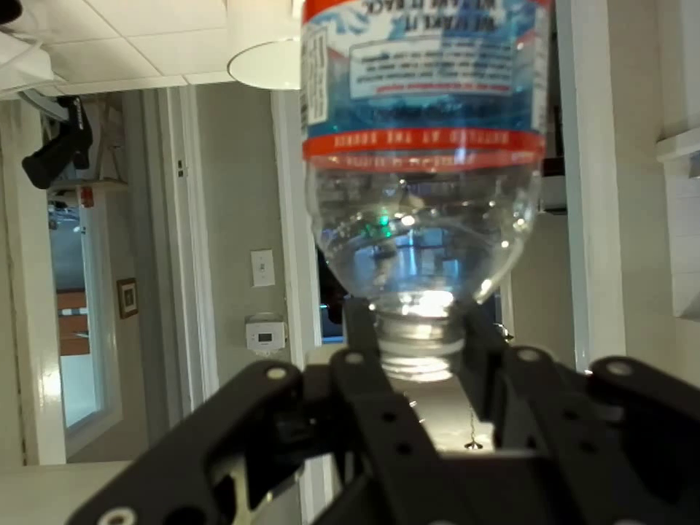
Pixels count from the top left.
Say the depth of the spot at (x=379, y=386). 4.3 inches
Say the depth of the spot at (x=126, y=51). 20.9 inches
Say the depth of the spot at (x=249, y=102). 61.4 inches
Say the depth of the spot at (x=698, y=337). 59.4 inches
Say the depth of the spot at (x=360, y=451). 3.7 inches
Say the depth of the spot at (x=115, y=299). 136.8 inches
